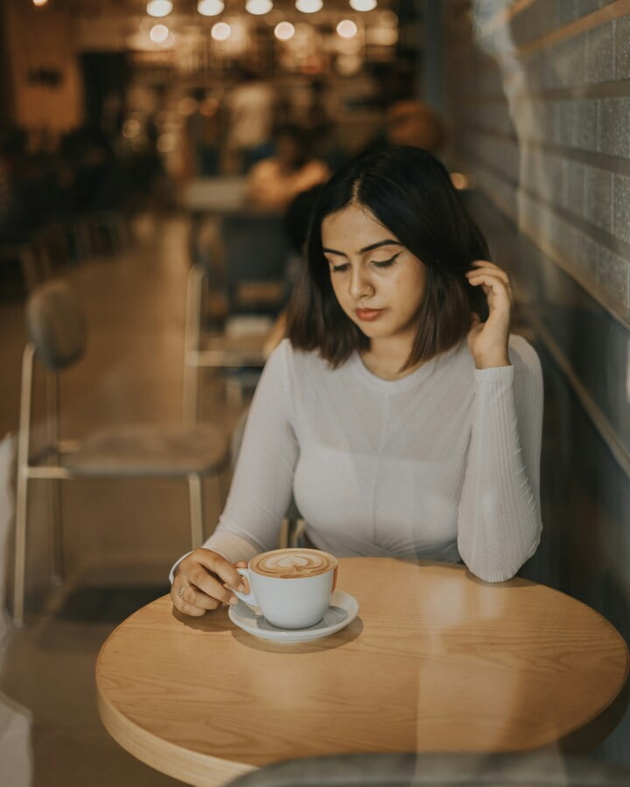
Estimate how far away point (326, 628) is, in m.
1.097
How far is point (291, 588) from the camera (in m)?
1.065
